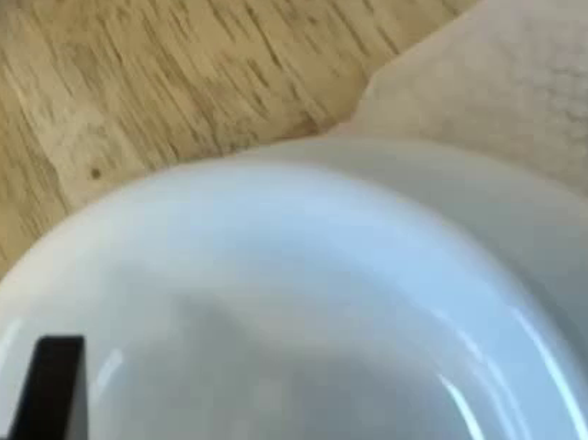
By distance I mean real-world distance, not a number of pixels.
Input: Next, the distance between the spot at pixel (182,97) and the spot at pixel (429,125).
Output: 61 millimetres.
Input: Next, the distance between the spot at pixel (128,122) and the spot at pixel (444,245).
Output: 104 millimetres.
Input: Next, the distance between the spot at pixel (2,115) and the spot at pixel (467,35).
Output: 120 millimetres.
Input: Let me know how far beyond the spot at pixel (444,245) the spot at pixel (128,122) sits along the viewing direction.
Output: 74 millimetres.
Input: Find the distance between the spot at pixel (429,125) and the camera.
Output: 235 millimetres.
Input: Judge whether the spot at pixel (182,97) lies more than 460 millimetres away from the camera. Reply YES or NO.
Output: NO.
